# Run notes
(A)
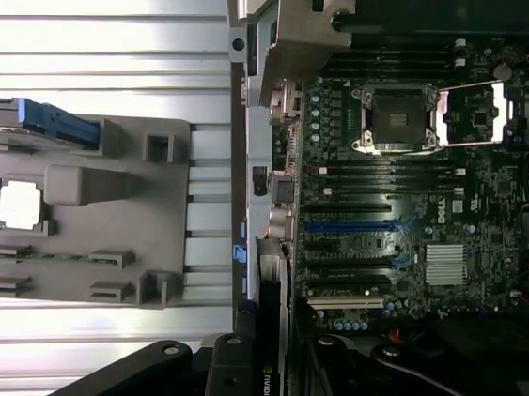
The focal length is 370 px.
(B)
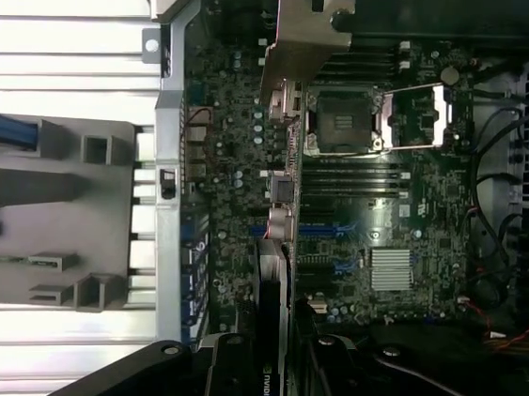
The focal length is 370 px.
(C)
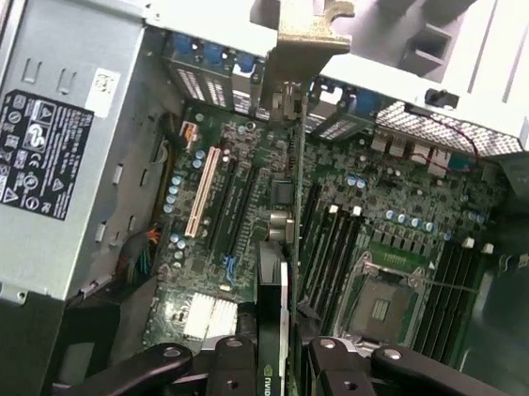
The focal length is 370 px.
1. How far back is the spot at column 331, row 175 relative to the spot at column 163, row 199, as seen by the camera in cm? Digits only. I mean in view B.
15.4
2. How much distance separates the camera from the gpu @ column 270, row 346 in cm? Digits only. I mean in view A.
13.2
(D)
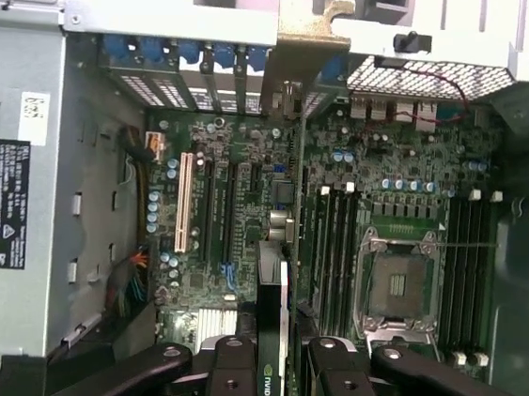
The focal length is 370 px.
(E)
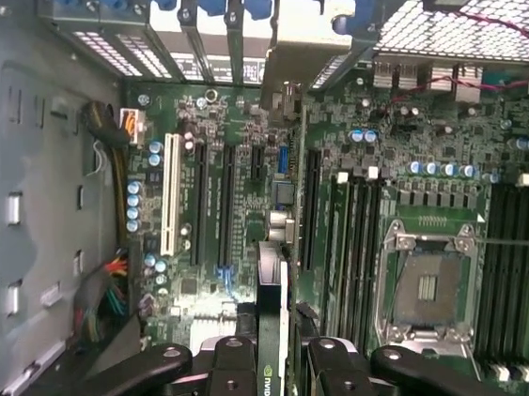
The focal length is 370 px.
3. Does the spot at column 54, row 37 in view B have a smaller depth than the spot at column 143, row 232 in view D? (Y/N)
N
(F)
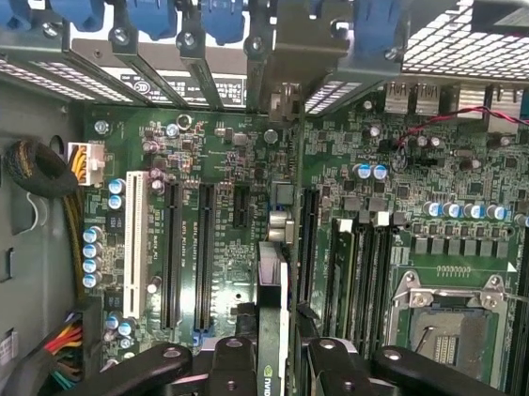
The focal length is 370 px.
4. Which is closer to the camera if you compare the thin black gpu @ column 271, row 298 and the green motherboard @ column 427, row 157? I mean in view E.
thin black gpu
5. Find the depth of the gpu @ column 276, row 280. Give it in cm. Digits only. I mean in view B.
13.9
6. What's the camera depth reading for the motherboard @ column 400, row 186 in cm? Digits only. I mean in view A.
40.3
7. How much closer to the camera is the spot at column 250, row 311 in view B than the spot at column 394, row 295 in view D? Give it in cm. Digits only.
20.3
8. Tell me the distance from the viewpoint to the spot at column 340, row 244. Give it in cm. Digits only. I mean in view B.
40.0
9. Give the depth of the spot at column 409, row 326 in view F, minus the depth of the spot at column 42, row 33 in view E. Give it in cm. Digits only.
7.2
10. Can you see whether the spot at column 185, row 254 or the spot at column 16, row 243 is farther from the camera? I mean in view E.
spot at column 185, row 254
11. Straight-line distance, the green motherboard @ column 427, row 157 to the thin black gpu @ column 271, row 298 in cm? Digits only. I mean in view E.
20.3
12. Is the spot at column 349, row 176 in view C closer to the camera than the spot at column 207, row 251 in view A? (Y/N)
Y
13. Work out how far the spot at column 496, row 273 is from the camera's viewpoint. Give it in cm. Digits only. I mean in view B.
39.6
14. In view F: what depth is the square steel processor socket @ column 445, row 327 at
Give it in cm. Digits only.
23.6
